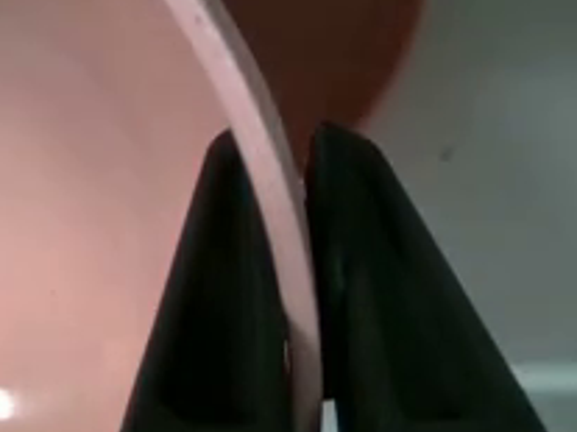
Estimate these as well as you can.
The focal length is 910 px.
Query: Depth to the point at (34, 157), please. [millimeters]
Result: 160
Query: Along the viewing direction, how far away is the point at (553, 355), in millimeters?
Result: 226
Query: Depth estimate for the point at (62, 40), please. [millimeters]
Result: 149
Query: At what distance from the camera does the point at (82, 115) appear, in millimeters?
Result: 154
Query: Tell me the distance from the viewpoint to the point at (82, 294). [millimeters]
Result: 163
